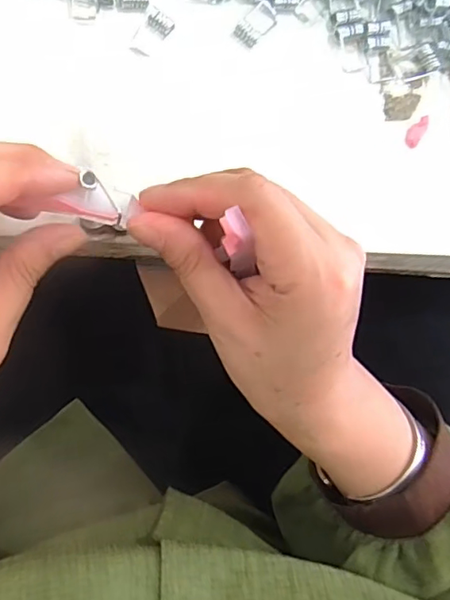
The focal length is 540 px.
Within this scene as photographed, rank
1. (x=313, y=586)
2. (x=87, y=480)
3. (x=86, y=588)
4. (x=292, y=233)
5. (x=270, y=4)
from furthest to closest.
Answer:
(x=87, y=480), (x=270, y=4), (x=313, y=586), (x=86, y=588), (x=292, y=233)

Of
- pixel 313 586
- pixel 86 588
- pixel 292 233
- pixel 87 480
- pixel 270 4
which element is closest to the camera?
pixel 292 233

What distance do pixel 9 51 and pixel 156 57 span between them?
6.9 cm

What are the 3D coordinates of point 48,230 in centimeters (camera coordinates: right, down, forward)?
(-6.7, -2.7, 19.9)

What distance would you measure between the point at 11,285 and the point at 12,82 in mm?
111

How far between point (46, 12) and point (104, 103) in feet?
0.17

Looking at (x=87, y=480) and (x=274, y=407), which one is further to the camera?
(x=87, y=480)

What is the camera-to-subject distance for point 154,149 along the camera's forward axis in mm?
252

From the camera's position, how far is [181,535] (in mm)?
284

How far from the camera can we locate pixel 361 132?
28.1cm

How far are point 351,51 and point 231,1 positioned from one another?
0.07 meters

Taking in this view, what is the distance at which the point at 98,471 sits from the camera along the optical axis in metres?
0.40

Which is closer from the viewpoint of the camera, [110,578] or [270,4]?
[110,578]

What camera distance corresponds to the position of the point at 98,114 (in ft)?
0.81

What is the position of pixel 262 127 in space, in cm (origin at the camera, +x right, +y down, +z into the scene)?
(1.8, -8.6, 26.9)

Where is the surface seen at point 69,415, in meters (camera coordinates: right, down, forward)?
(-0.125, 0.092, 0.422)

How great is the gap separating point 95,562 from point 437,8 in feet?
1.02

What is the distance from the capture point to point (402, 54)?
0.29 meters

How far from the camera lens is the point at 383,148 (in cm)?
28.3

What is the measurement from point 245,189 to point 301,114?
110 mm

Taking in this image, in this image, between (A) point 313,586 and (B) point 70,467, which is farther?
(B) point 70,467

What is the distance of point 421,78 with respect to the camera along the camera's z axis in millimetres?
288

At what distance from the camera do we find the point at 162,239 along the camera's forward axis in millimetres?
198
